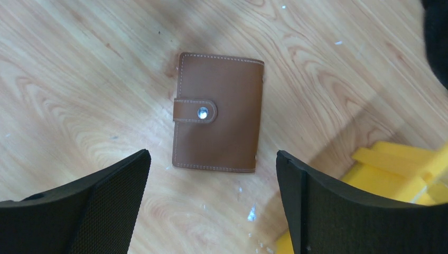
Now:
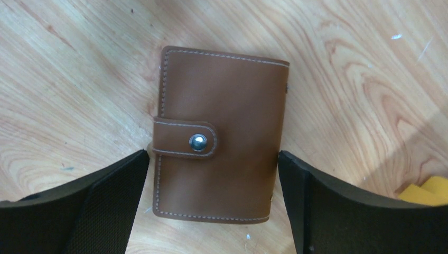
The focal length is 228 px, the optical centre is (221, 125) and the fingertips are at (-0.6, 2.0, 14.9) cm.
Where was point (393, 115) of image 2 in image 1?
[342, 97]
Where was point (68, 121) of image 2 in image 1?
[116, 105]
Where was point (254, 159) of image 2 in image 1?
[240, 125]
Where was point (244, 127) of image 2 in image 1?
[233, 103]
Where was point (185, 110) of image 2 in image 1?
[195, 93]
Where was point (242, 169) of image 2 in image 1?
[233, 131]
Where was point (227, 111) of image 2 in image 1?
[221, 92]
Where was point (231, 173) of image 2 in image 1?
[226, 134]
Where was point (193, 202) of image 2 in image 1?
[201, 156]
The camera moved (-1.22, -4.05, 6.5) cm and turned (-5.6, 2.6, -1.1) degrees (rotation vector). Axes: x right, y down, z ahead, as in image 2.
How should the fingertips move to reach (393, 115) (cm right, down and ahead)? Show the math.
Same point in image 1: (342, 97)
Lens distortion: small
With the camera's turn undone = (342, 97) rotated by (5.6, -2.6, 1.1) degrees = (332, 77)
Shift in x = 332 - 393 = -61 px
Pixels from centre = 332 - 221 = 111 px
Depth = (focal length * move right - pixels from centre * move ahead) / shift = (228 * (-1.22) - 111 * 6.5) / (-61) = (-278.16 - 721.5) / (-61) = -999.66 / (-61) = 16.4 cm
Right of the camera = (x - centre x) * depth / focal length = (393 - 221) * 16.4 / 228 = 12.4 cm
Down from the camera = (y - centre y) * depth / focal length = (115 - 125) * 16.4 / 228 = -0.7 cm
Offset = (right, down, depth) - fingertips = (12.4, -0.7, 16.4) - (-0.6, 2.0, 14.9) = (13.0, -2.7, 1.5) cm
Is that point where the fingertips would close? no
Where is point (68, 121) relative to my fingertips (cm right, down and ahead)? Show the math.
Same point in image 1: (116, 105)
Lens distortion: small
With the camera's turn undone = (116, 105) rotated by (5.6, -2.6, 1.1) degrees = (102, 79)
Shift in y = 79 - 121 = -42 px
Pixels from centre = 79 - 125 = -46 px
Depth = (focal length * move down - pixels from centre * move ahead) / shift = (228 * (-4.05) - (-46) * 6.5) / (-42) = (-923.4 - (-299)) / (-42) = -624.4 / (-42) = 14.9 cm
Right of the camera = (x - centre x) * depth / focal length = (68 - 221) * 14.9 / 228 = -10.0 cm
Down from the camera = (y - centre y) * depth / focal length = (121 - 125) * 14.9 / 228 = -0.3 cm
Offset = (right, down, depth) - fingertips = (-10.0, -0.3, 14.9) - (-0.6, 2.0, 14.9) = (-9.4, -2.3, 0.0) cm
Is that point where the fingertips would close? no
